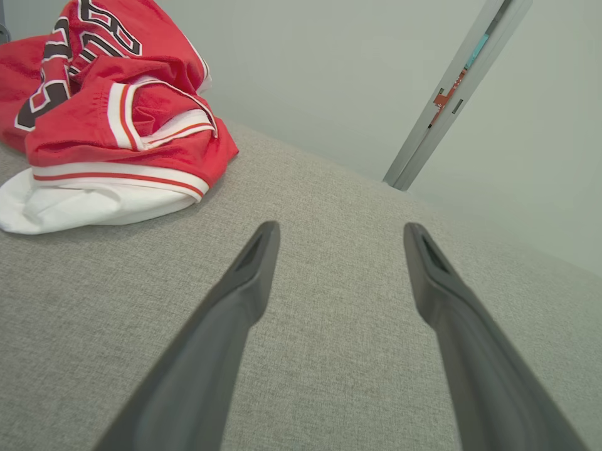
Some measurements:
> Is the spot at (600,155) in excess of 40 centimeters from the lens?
yes
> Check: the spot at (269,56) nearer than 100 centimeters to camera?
yes
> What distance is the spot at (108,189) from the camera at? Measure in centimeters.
21.7 centimeters
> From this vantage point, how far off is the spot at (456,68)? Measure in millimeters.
606 millimeters
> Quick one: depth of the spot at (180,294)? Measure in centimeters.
21.5 centimeters
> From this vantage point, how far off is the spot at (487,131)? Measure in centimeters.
66.9 centimeters
